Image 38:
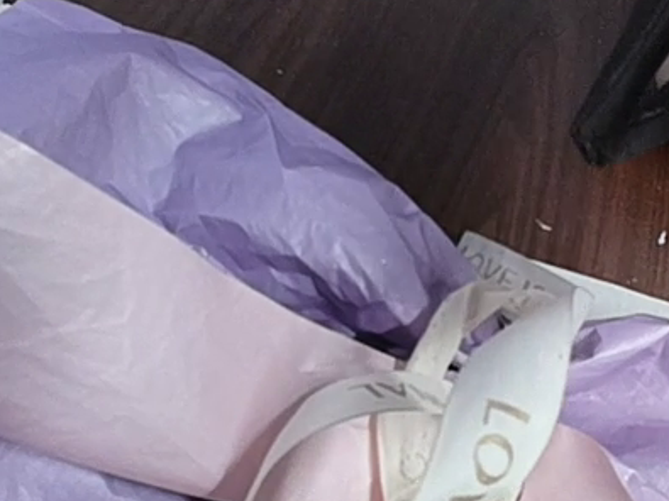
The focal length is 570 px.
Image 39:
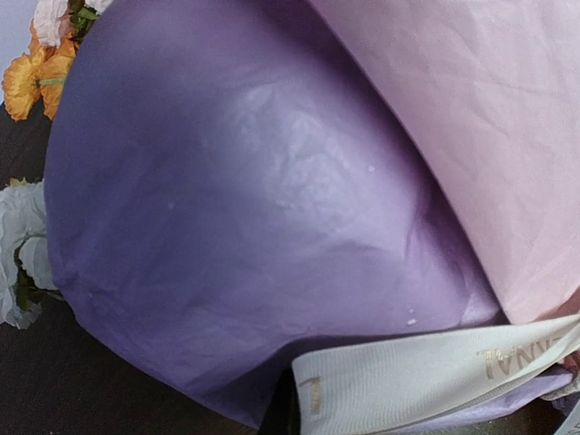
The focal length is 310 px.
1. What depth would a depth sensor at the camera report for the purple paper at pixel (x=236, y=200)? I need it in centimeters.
Approx. 5.4cm.
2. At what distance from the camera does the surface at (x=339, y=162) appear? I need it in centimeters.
Approx. 5.1cm.
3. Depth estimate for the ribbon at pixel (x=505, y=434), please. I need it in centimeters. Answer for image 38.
Approx. 9.5cm.
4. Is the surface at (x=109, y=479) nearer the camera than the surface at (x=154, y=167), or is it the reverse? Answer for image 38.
The surface at (x=109, y=479).
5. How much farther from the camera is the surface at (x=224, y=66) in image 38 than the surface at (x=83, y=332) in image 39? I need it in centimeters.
8.0cm.
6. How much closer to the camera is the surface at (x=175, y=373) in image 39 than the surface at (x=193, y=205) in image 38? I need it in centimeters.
10.6cm.
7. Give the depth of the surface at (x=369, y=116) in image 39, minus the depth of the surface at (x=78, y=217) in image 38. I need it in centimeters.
-5.2cm.
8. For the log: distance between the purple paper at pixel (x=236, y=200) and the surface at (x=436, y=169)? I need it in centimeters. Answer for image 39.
Approx. 3.9cm.
